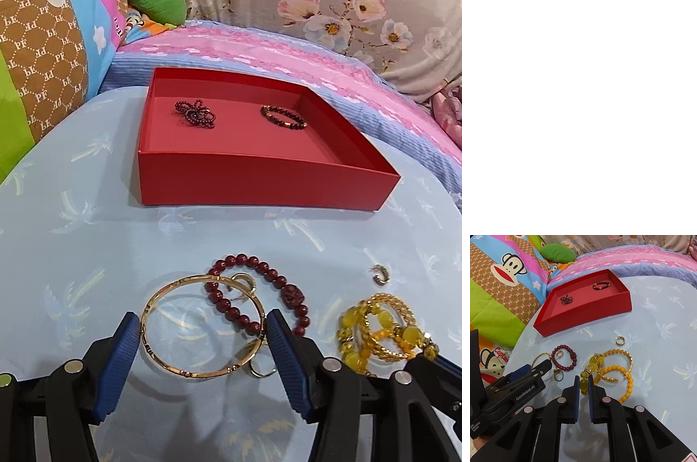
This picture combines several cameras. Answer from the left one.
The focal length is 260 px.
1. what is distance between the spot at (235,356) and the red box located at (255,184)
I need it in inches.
4.8 inches
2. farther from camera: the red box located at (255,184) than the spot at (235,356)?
Yes
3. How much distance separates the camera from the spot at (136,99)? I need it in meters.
0.321 meters
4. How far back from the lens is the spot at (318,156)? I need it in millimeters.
298 millimeters
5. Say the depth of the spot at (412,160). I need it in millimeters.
409 millimeters
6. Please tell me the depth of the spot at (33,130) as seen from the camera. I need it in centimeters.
21.9 centimeters
